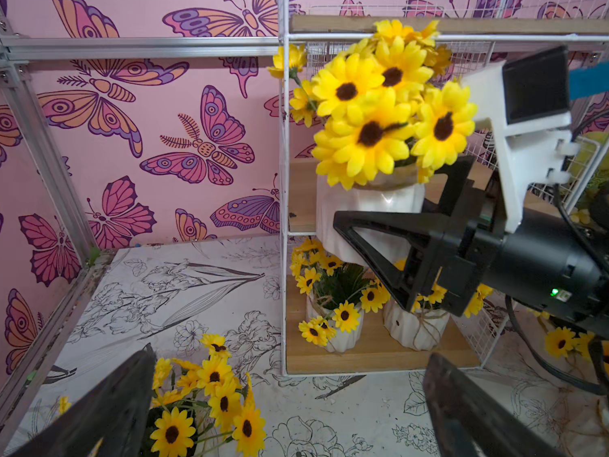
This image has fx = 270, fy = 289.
Please say distance from gripper finger tip until the sunflower pot seen at (395,193). Give it in inches. Roughly is fine.
=> About 6 inches
